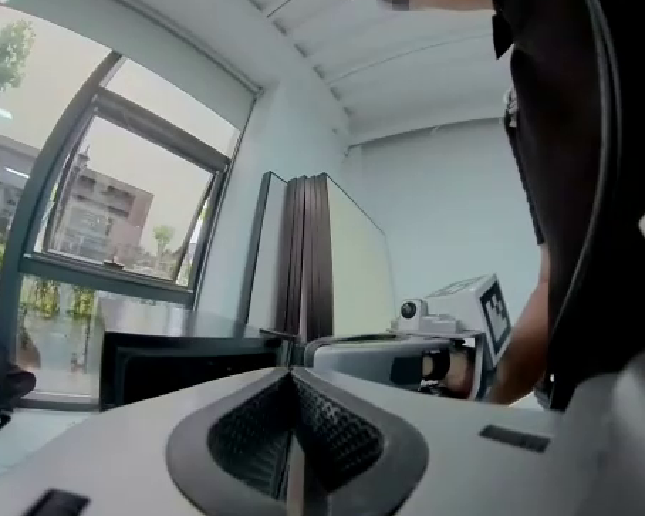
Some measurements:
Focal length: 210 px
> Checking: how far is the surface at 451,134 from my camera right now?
1.581 m
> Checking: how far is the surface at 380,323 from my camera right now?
1.204 m
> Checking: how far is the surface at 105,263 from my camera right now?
0.713 m
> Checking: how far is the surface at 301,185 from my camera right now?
1.085 m
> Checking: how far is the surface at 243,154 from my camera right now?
1.158 m
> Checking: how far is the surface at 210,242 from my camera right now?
1.072 m
